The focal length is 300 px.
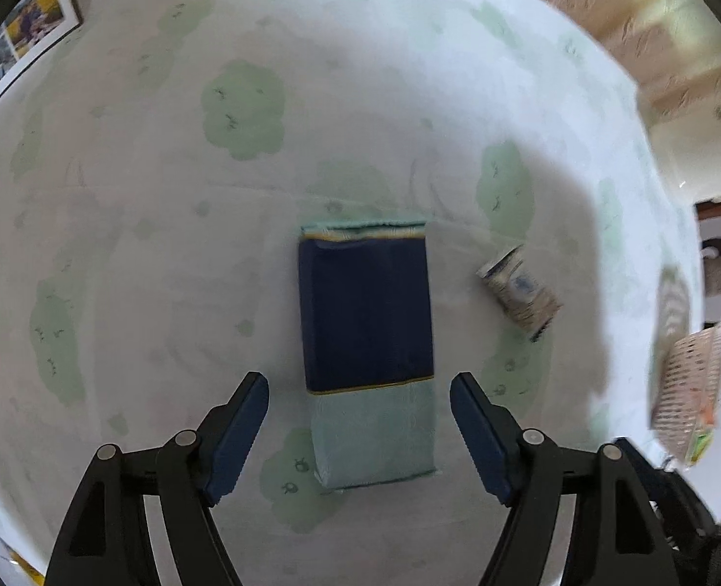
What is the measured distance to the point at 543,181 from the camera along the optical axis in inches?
6.30

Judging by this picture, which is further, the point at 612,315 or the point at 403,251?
the point at 612,315

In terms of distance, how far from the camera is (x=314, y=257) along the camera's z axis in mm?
115

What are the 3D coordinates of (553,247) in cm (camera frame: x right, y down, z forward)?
(12.0, -2.9, 15.8)

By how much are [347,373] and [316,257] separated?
4.7 centimetres

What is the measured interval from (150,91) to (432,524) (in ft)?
0.990

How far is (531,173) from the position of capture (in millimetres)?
158

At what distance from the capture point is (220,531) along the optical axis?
0.110 meters

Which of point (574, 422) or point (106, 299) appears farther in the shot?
point (574, 422)

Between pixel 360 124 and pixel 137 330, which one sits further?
pixel 360 124

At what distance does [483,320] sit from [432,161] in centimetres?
8.6

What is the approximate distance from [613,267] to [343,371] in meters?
0.219

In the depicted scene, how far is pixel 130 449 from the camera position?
0.341 feet

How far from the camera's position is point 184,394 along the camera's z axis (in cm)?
11.4

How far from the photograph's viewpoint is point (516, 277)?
13.5 cm

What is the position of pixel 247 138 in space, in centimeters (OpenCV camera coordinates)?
(-5.4, -7.5, 12.4)

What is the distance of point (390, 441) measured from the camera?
0.115m

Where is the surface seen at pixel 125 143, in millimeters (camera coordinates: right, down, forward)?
(-126, -81, 110)

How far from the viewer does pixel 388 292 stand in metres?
0.118

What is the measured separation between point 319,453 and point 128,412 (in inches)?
3.81

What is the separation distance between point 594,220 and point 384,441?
21.0cm
